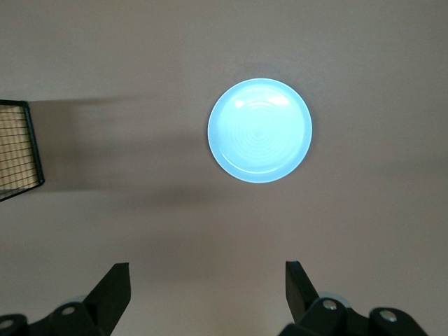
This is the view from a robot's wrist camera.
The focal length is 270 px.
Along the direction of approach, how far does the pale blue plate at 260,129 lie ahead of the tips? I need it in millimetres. Approx. 339 mm.
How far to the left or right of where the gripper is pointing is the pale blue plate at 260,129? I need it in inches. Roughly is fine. 3 in right to line up with the pale blue plate at 260,129.
